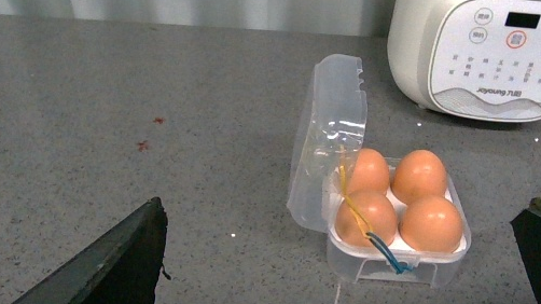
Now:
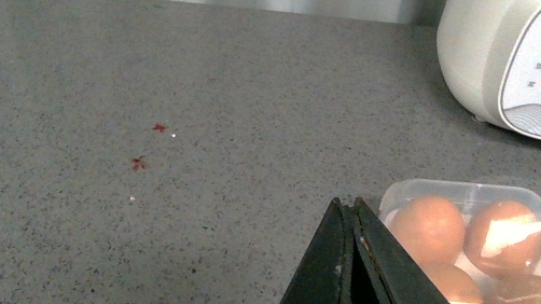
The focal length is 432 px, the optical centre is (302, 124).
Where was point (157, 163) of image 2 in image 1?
[158, 145]
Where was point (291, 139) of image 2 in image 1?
[266, 126]
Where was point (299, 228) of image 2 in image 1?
[270, 185]
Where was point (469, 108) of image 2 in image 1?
[410, 97]
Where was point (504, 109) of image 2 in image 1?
[434, 93]
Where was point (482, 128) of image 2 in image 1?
[423, 114]
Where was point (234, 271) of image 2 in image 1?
[219, 214]
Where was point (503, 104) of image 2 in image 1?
[432, 89]
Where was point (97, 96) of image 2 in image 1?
[106, 99]
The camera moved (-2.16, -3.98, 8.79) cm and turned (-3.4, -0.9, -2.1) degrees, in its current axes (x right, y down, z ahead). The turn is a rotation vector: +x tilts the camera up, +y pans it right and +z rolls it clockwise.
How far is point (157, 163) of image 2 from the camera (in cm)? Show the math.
Match in image 1: (158, 145)
Lens distortion: small
Corrected for the turn = (158, 145) rotated by (3.4, 0.9, 2.1) degrees = (165, 114)
Shift in y = 114 - 163 = -49 px
Pixels from centre = 114 - 124 = -10 px
Depth = (focal length * move down - pixels from centre * move ahead) / shift = (432 * (-3.98) - (-10) * 8.79) / (-49) = (-1719.36 - (-87.9)) / (-49) = -1631.46 / (-49) = 33.3 cm
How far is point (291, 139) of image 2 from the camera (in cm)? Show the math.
Match in image 1: (266, 126)
Lens distortion: small
Corrected for the turn = (266, 126) rotated by (3.4, 0.9, 2.1) degrees = (273, 99)
Shift in y = 99 - 139 = -40 px
Pixels from centre = 99 - 124 = -25 px
Depth = (focal length * move down - pixels from centre * move ahead) / shift = (432 * (-3.98) - (-25) * 8.79) / (-40) = (-1719.36 - (-219.75)) / (-40) = -1499.61 / (-40) = 37.5 cm
